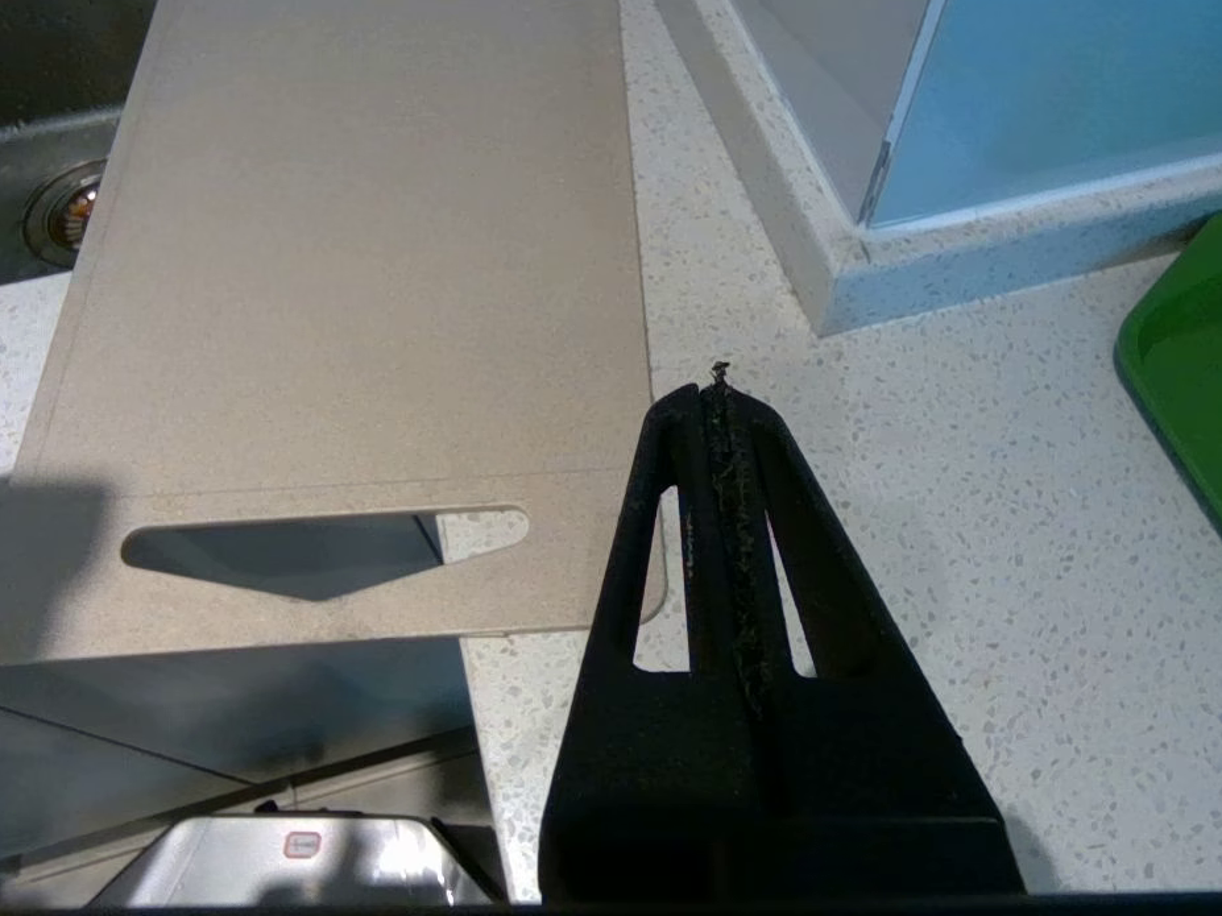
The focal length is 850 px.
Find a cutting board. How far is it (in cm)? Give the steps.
Location: (348, 351)
Opposite edges: (58, 326), (641, 293)
Size in pixels = √((641 - 58)² + (326 - 293)²) = 584 px
Real size ≈ 24.2 cm
Depth = focal length · real size / size in pixels = 850 · 24.2 / 584 = 35.2 cm
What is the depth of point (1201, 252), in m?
0.337
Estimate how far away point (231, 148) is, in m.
0.390
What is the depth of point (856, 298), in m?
0.328
